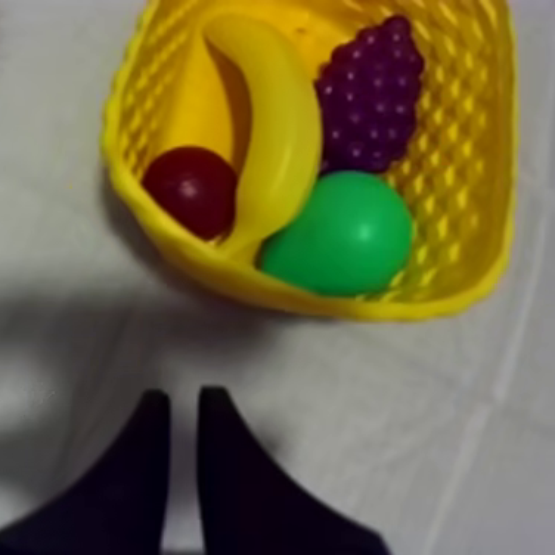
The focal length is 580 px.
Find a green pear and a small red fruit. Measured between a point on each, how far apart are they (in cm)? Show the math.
Green pear: at (347, 233), depth: about 24.4 cm
Small red fruit: at (189, 189), depth: about 24.1 cm
Gap across the image: about 7.1 cm
Depth gap = 24.4 - 24.1 = 0.3 cm
Straight-line distance = sqrt(gap across the image^2 + depth gap^2) = sqrt(7.1^2 + 0.3^2) = 7.1 cm
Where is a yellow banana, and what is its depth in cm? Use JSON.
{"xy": [273, 124], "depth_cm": 25.2}
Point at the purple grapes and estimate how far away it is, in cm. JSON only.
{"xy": [371, 92], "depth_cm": 28.5}
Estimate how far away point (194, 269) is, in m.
0.216
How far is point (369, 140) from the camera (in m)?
0.285
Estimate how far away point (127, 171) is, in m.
0.189
